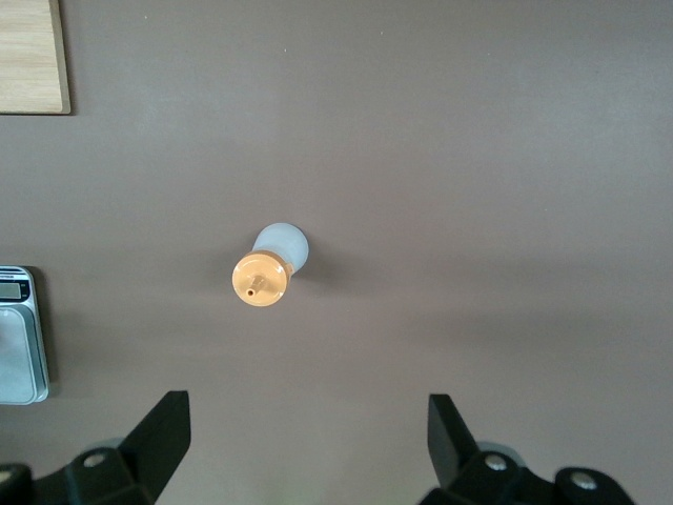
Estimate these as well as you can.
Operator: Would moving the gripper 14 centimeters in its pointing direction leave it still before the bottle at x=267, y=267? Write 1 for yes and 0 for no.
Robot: 1
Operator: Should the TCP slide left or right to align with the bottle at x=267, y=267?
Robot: Left
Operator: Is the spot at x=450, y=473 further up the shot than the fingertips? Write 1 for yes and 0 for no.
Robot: 0
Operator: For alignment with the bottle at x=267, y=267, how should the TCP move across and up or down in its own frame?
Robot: Left by 5.5 centimeters / up by 2.1 centimeters
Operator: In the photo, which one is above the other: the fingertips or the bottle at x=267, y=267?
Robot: The bottle at x=267, y=267
